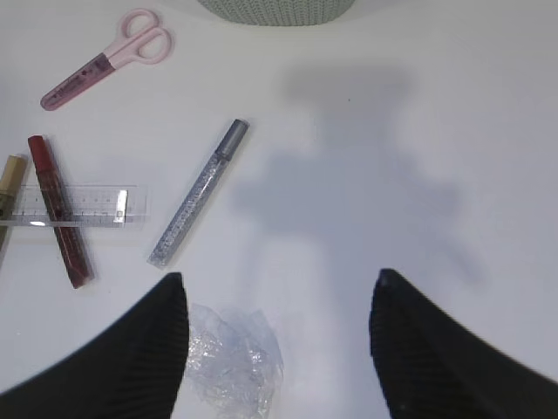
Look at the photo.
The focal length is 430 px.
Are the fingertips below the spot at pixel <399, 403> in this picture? No.
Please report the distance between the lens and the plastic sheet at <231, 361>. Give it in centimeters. About 31.2 cm from the camera.
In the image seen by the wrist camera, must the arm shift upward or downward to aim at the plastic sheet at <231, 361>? That's a move down.
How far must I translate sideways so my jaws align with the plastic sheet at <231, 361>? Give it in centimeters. Probably 3.1 cm left.
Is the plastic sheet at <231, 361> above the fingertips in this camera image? No.
